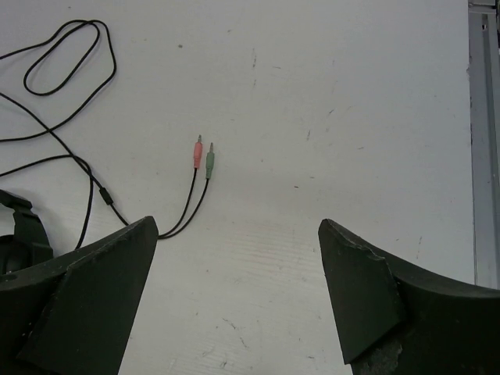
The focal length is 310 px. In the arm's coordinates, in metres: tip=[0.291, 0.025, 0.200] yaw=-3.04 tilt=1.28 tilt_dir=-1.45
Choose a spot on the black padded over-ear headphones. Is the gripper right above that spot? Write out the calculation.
Black padded over-ear headphones: at (26, 248)
Going straight down, the gripper lands at: (257, 275)
Offset right in the image ≈ -0.221 m
Offset up in the image ≈ 0.020 m
Image right, in the arm's axes = (cos(yaw), sin(yaw)) = (cos(-3.04), sin(-3.04)) = (-0.995, -0.101)
Image up, in the arm's axes = (-sin(yaw), cos(yaw)) = (0.101, -0.995)
Move = offset right * image right + offset up * image up = -0.221 * (-0.995, -0.101) + 0.020 * (0.101, -0.995) = (0.222, 0.002) m
Goal = tip + move = (0.291, 0.025) + (0.222, 0.002) = (0.513, 0.027) m
Distance to move = sqrt(0.222^2 + 0.002^2) = 0.222 m
Lined up (within 0.02 m)? 0.222 >= 0.02, so no
